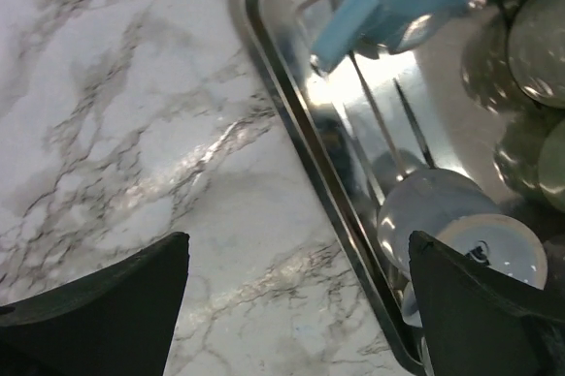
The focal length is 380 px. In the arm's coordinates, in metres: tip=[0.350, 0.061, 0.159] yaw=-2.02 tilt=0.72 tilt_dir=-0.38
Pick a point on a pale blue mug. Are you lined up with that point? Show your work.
Pale blue mug: at (395, 0)
Going straight down, the gripper lands at: (315, 189)
Offset right in the picture: about 0.044 m
Offset up in the picture: about 0.104 m
Picture right, in the arm's axes = (cos(yaw), sin(yaw)) = (cos(-2.02), sin(-2.02)) = (-0.434, -0.901)
Picture up, in the arm's axes = (-sin(yaw), cos(yaw)) = (0.901, -0.434)
Move = offset right * picture right + offset up * picture up = 0.044 * (-0.434, -0.901) + 0.104 * (0.901, -0.434) = (0.075, -0.085) m
Goal = tip + move = (0.350, 0.061) + (0.075, -0.085) = (0.425, -0.024) m
Distance to move = sqrt(0.075^2 + (-0.085)^2) = 0.113 m
Lined up (within 0.02 m)? 0.113 >= 0.02, so no
